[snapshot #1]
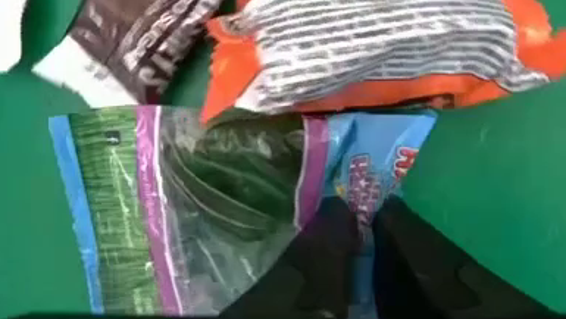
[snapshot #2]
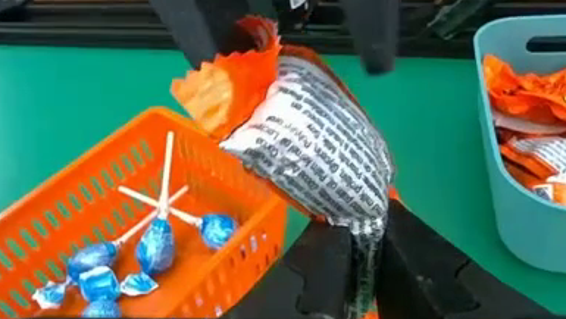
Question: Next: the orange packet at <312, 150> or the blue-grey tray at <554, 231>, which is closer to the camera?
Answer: orange packet

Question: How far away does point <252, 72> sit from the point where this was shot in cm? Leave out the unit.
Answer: 8.5

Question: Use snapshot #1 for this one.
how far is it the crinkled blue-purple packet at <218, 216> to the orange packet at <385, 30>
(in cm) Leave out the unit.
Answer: 5.4

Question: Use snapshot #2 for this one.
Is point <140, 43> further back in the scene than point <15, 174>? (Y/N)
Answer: Y

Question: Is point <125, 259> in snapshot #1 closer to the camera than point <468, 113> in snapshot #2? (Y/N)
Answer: Y

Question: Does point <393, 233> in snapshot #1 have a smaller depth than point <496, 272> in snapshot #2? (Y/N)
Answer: Y

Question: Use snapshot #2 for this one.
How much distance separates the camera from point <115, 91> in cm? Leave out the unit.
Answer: 41.8

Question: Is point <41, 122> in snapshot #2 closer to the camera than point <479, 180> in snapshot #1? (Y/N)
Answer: N

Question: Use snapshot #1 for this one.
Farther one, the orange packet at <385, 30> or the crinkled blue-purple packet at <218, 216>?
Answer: crinkled blue-purple packet

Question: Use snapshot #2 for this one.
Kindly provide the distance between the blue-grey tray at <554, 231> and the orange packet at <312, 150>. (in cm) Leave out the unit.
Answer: 16.2

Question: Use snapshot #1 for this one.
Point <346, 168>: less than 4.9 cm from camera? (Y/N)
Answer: N

